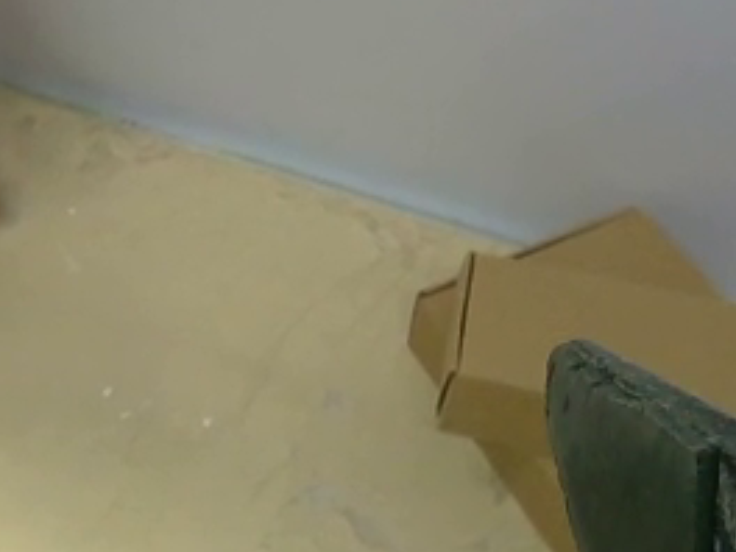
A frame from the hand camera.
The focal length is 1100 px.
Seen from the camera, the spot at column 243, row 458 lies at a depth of 72cm.
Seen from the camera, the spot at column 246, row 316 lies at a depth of 78cm.
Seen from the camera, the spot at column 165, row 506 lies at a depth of 69cm.
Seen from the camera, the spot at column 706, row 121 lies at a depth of 74cm.
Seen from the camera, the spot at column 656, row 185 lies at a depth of 79cm.
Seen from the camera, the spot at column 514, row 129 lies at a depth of 79cm.
